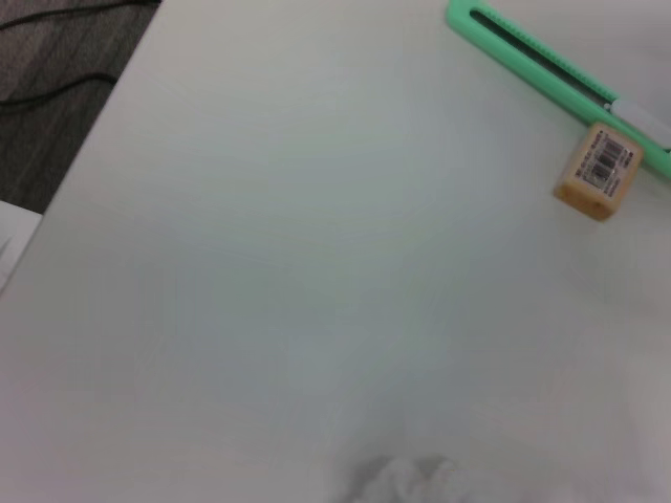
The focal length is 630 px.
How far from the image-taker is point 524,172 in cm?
25.0

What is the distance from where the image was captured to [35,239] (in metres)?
0.217

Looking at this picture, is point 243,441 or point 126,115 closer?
point 243,441

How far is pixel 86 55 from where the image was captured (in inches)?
41.23

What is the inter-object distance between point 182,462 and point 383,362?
7.2 centimetres

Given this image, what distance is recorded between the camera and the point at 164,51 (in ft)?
0.810

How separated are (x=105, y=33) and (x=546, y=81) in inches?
38.67

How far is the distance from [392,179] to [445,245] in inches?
1.27

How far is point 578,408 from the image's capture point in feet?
0.723

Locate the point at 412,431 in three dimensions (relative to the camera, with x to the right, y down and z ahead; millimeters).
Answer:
(23, 59, 211)

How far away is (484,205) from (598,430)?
0.088m

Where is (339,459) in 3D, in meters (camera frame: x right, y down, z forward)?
(-0.001, 0.067, 0.205)

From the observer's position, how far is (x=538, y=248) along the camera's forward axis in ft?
0.784

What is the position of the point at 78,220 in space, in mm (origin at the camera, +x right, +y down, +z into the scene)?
(-91, -11, 221)

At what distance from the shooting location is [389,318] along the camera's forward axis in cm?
22.3

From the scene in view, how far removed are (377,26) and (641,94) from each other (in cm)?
11.4

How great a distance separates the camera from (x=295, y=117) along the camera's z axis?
0.803 ft

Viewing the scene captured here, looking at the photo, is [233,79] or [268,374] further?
[233,79]

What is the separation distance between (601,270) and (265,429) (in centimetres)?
13.6

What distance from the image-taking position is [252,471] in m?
0.201
